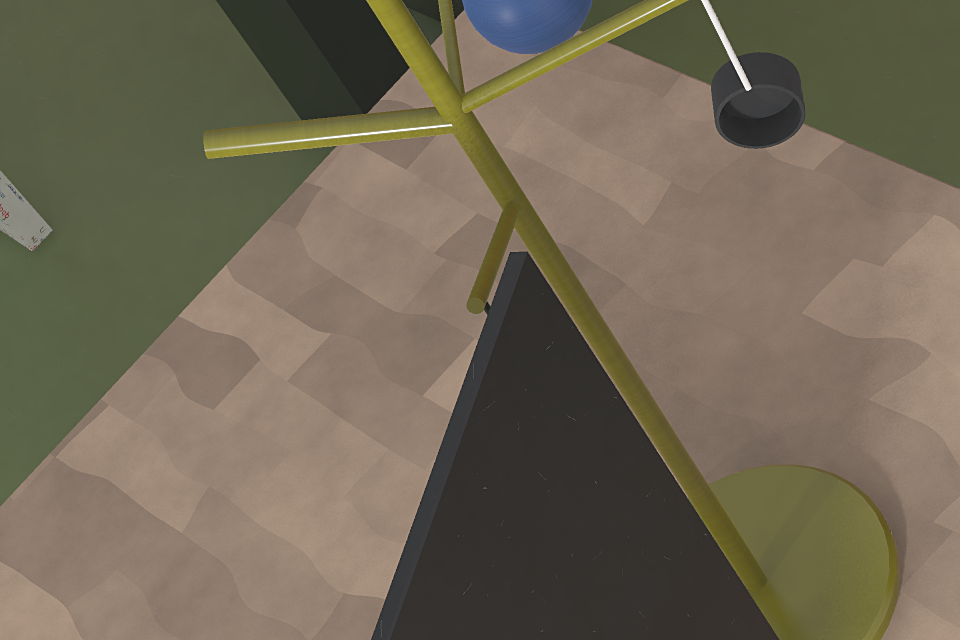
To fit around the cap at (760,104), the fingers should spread 38 mm.
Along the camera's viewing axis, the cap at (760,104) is 1019 mm out.
